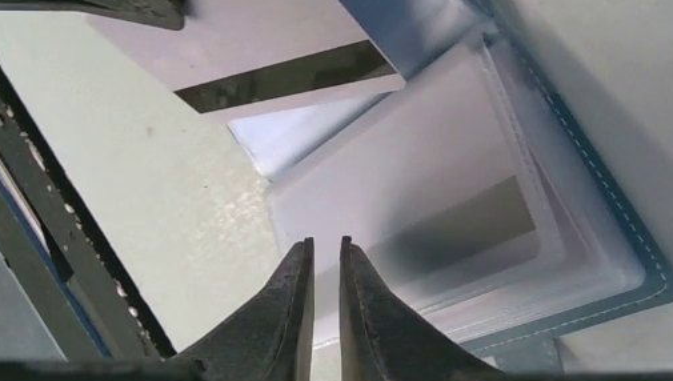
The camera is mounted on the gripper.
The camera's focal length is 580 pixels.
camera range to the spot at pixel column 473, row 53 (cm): 13.3
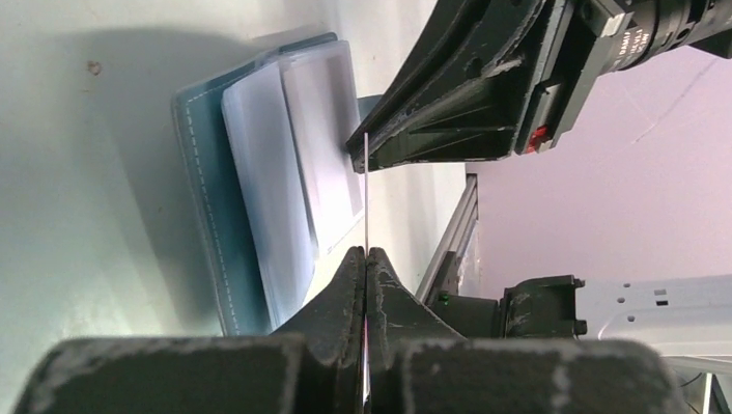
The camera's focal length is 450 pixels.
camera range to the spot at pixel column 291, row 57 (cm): 19.0
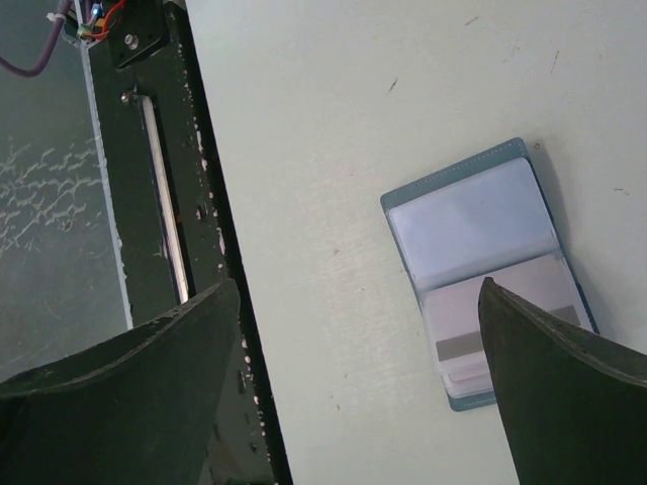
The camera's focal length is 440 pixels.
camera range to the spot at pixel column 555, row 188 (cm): 27.0
